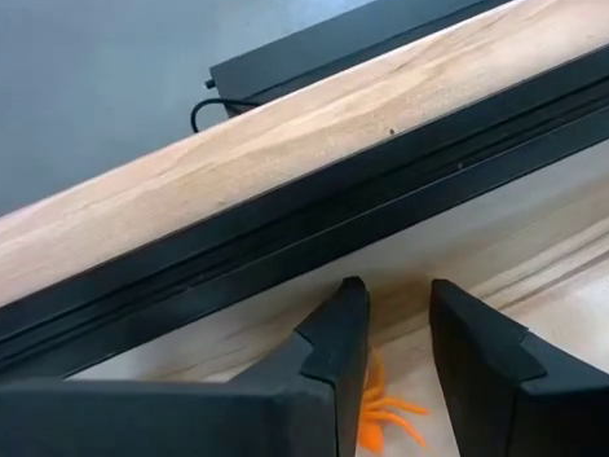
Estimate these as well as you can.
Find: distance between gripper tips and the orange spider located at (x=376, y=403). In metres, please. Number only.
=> 0.03
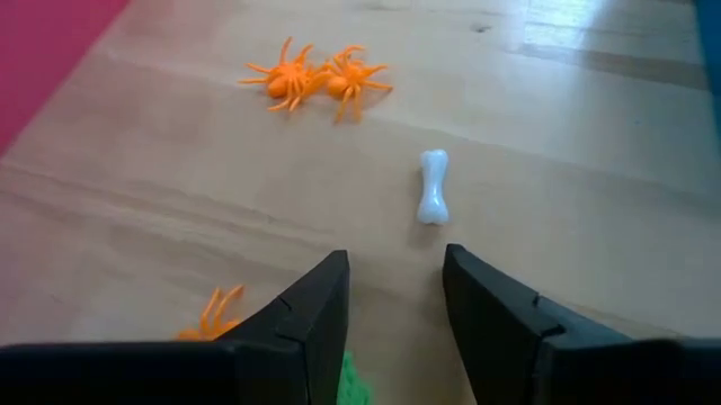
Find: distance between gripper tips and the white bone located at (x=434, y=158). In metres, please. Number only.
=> 0.03
